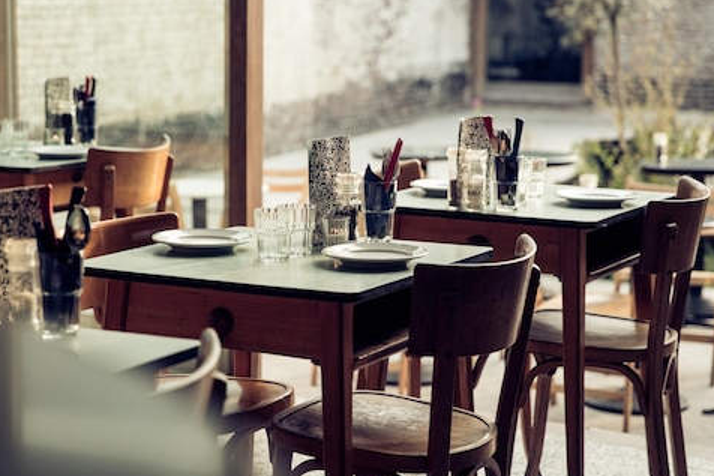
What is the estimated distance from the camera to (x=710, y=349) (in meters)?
7.15

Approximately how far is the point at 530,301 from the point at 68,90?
3.07 metres

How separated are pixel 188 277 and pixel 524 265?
26.6 inches

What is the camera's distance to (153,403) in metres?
0.83

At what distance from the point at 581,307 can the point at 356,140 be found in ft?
37.4

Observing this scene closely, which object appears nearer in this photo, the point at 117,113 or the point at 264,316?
the point at 264,316

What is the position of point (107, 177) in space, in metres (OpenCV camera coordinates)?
(-0.89, -0.21, 5.01)

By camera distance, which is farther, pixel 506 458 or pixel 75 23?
pixel 75 23

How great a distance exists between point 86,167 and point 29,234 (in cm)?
246

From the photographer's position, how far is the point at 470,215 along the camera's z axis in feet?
12.6

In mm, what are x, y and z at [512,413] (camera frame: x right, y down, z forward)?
(345, 390, 3149)

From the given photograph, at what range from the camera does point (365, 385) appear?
3.94 m

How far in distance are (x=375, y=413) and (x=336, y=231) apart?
0.45 m

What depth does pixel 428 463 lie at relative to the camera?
2771mm

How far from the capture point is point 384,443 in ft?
9.43

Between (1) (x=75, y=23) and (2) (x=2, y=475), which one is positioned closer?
(2) (x=2, y=475)

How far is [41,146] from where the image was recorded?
17.6 feet

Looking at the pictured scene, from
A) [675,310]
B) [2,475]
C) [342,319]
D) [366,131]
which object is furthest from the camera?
[366,131]

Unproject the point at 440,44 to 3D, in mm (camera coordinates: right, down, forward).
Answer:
(991, -2305, 16807)

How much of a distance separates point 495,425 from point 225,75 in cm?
274

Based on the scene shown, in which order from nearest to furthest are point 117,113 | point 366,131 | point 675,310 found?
point 675,310 < point 117,113 < point 366,131

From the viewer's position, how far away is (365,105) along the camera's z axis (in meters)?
15.1

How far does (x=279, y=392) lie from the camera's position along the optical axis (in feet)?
10.6
